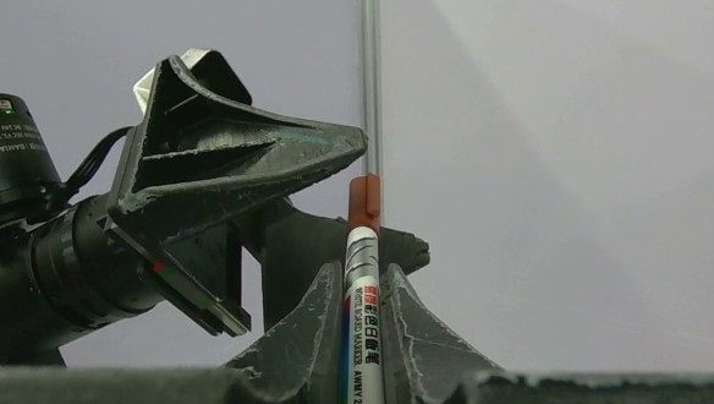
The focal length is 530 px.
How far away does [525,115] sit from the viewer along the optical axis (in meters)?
0.78

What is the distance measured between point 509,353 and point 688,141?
423 millimetres

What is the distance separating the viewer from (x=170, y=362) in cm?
80.2

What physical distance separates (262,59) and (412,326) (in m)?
0.82

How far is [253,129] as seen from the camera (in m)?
0.20

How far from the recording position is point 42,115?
2.205 feet

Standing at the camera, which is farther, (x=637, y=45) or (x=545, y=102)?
(x=545, y=102)

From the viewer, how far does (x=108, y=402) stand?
3.3 centimetres

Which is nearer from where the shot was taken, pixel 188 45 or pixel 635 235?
pixel 635 235

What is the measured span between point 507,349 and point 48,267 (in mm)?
763

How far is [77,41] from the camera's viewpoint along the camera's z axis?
27.31 inches

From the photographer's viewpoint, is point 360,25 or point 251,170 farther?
point 360,25

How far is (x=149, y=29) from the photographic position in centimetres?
75.0

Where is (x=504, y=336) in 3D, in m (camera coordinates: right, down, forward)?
(0.242, 0.220, 0.857)

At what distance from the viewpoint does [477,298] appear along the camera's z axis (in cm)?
89.0

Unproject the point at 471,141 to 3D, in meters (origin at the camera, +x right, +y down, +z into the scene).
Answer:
(0.185, -0.098, 0.853)

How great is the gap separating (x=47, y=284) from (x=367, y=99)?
0.78 meters

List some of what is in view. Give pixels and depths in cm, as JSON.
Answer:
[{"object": "white marker", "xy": [361, 347], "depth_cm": 11.2}]
